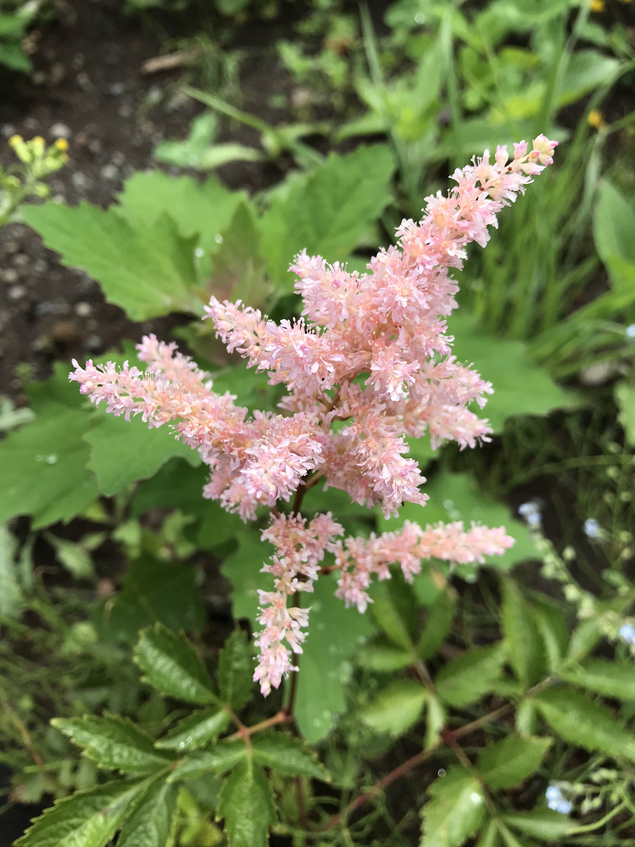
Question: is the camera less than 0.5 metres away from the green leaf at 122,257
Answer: yes

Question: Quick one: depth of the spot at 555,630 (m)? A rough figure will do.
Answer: 0.23 metres

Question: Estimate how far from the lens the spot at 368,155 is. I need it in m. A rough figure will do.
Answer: 0.23 metres

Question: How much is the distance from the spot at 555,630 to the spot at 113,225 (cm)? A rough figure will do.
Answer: 17 centimetres

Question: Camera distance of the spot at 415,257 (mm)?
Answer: 127 millimetres

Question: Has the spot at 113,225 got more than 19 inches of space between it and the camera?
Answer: no

